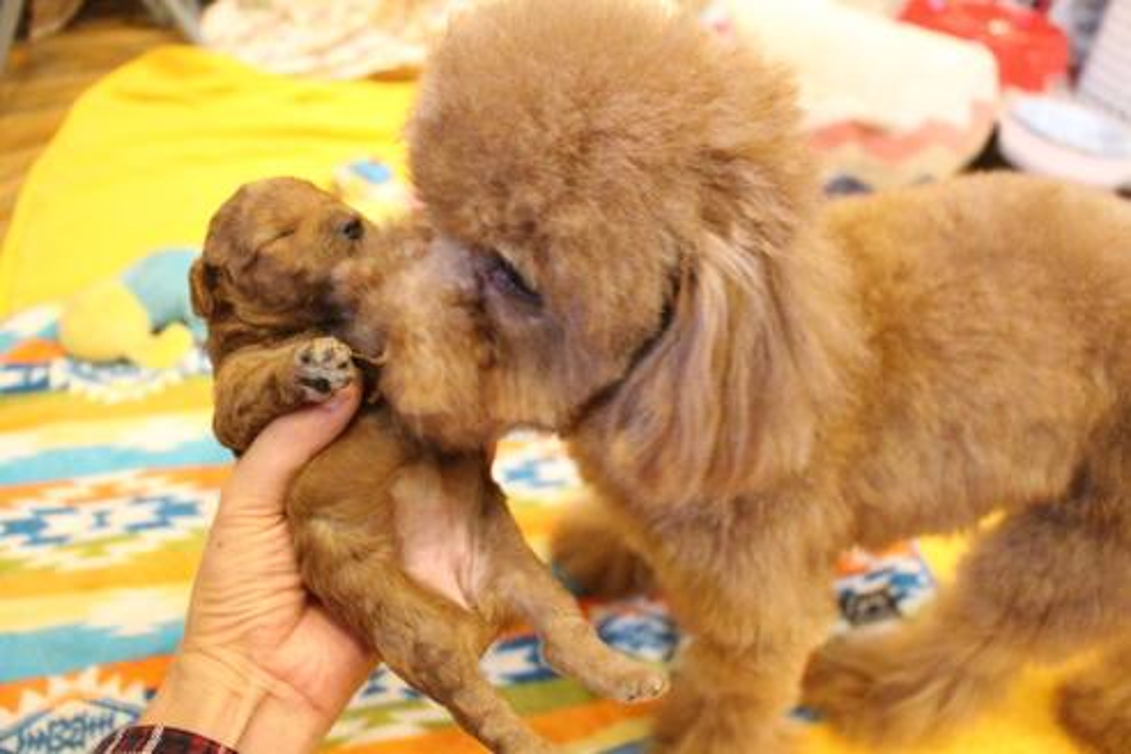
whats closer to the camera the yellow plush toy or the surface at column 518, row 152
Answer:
surface at column 518, row 152
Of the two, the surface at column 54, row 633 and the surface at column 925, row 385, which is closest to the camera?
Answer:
surface at column 925, row 385
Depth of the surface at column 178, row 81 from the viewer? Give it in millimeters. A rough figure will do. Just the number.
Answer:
1152
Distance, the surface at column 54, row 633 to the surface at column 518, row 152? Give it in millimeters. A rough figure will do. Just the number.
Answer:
367
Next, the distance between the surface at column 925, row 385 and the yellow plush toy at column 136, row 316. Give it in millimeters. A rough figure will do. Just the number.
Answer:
484
